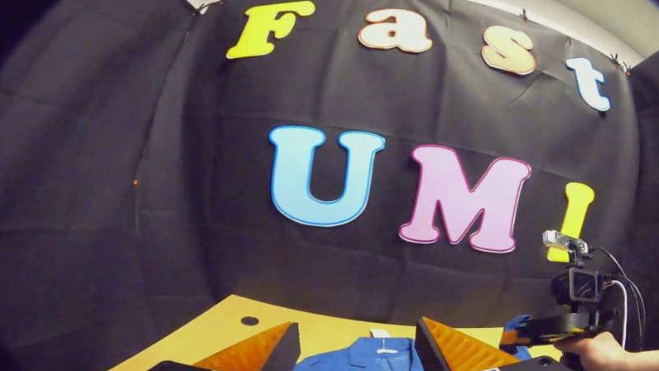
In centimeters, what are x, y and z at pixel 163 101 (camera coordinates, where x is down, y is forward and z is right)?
(-36.7, 79.7, -61.7)

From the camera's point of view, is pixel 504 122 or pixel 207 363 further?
pixel 504 122

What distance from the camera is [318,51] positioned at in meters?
0.74

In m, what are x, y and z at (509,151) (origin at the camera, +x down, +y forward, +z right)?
(-0.124, 0.624, 0.505)

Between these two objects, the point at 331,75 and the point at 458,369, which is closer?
the point at 458,369

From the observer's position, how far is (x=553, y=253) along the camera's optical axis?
57.3 centimetres

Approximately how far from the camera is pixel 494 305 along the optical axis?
62.6 cm

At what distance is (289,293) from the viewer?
0.78 metres

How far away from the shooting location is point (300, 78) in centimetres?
74.9

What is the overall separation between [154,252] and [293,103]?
73.1 centimetres

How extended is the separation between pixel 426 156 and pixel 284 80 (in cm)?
49.8

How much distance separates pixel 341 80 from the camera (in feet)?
2.37

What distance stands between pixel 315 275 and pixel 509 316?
0.67 m

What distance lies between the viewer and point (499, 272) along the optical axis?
62.5 centimetres

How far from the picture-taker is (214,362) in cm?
8.0

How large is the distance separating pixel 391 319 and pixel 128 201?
0.97 m

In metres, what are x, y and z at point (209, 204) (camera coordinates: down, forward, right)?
(0.062, 0.827, -0.408)

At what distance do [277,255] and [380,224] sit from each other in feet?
1.09

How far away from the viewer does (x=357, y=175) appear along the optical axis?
2.355ft

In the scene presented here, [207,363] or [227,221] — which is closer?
[207,363]

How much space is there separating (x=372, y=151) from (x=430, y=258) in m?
0.38
